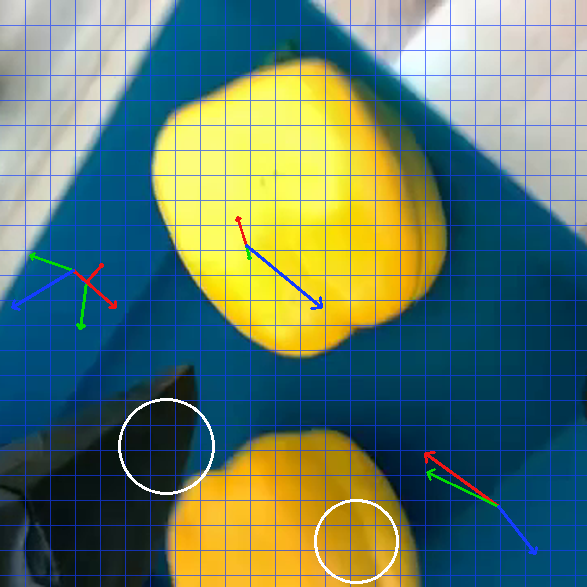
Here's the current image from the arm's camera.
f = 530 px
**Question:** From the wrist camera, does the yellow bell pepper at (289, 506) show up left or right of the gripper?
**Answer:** left

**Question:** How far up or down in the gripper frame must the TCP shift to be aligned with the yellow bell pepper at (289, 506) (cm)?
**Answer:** down 6.6 centimeters

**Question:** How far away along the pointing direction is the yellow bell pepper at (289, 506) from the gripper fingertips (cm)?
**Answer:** about 4.1 centimeters

